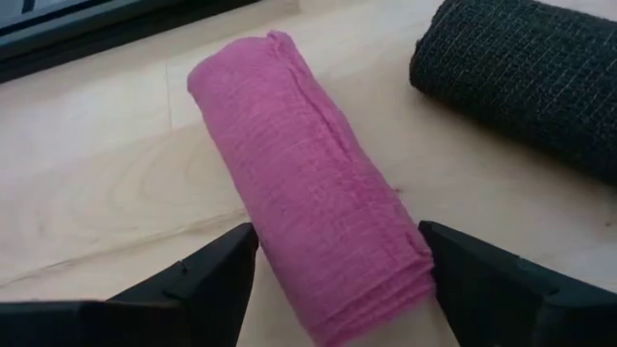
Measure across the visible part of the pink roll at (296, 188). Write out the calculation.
Physical size: about 4.1 cm
Edge pixels: (248, 213), (365, 153)
Size in the image = sqrt((365 - 248)^2 + (213 - 153)^2) = 131 px
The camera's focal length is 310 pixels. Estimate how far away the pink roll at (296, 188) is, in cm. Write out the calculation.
Depth = focal length * physical size / size in the image = 310 * 4.1 / 131 = 9.7 cm
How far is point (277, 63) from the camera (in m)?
0.111
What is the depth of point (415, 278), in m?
0.080
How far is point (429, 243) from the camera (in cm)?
9.7
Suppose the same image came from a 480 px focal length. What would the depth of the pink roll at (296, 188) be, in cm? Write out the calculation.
Depth = focal length * physical size / size in the image = 480 * 4.1 / 131 = 15.0 cm
